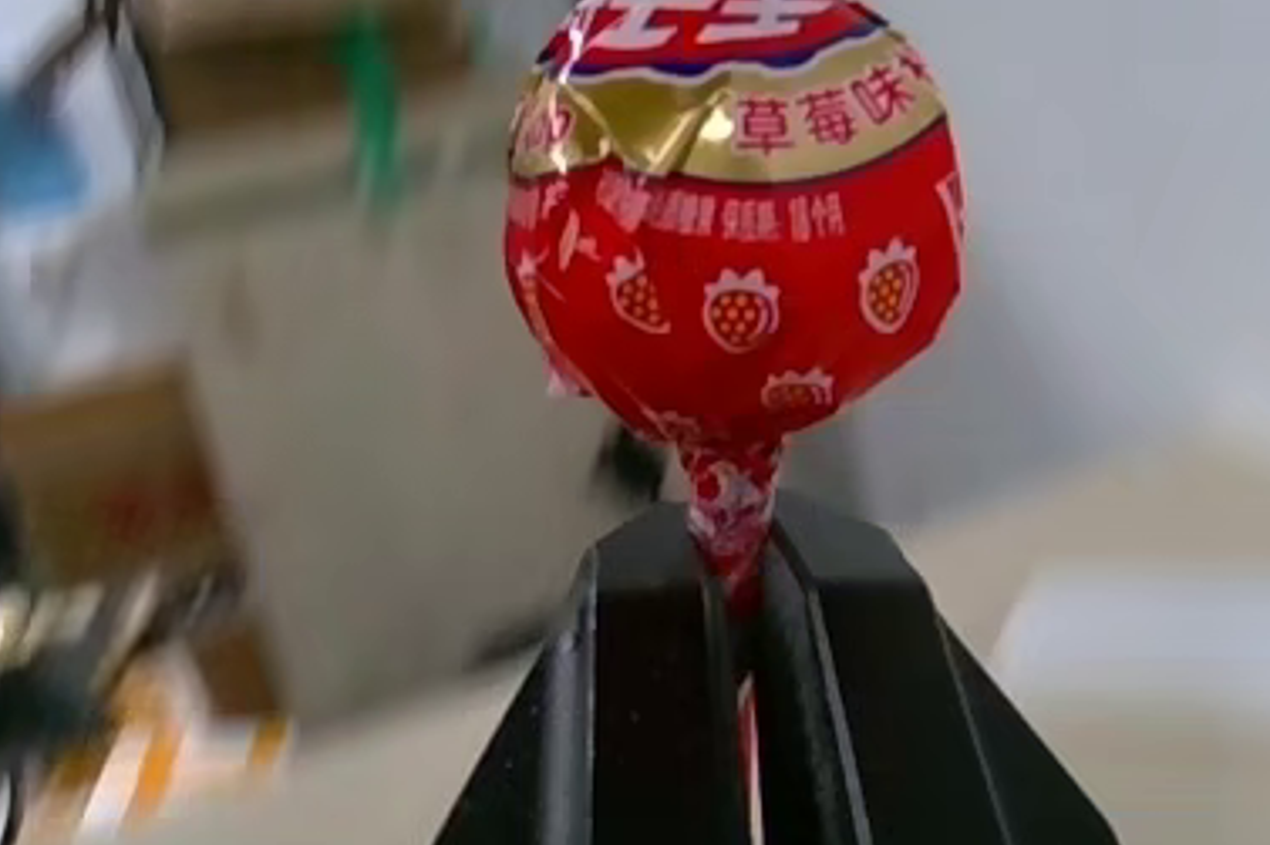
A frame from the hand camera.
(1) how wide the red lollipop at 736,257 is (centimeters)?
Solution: 3.0
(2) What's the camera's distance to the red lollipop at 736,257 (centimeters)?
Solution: 7.6
